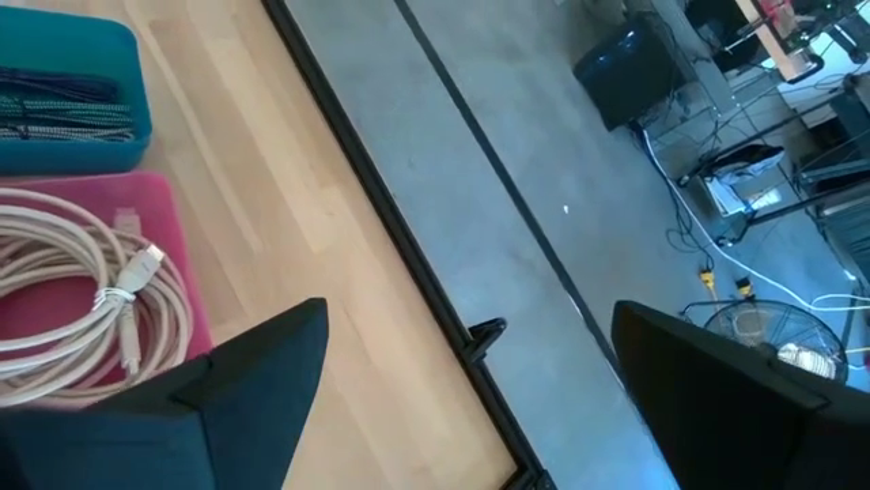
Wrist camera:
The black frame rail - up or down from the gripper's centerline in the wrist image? down
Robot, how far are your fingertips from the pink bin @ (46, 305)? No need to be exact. approx. 39 centimeters
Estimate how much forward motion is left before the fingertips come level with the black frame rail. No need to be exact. approx. 37 centimeters
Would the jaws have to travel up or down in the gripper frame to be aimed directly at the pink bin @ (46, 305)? down
